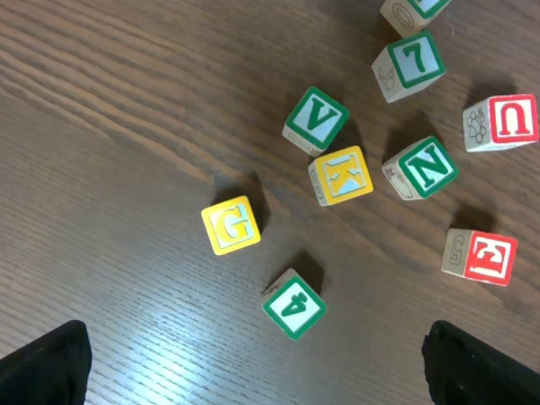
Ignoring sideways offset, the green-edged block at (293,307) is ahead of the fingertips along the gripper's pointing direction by 11.1 centimetres.
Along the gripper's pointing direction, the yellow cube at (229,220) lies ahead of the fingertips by 13.5 centimetres.
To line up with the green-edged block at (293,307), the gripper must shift right.
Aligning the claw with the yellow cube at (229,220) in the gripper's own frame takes 1.4 centimetres left and 3.6 centimetres down.
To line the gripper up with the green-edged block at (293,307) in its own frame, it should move 2.5 centimetres right and 8.4 centimetres down.
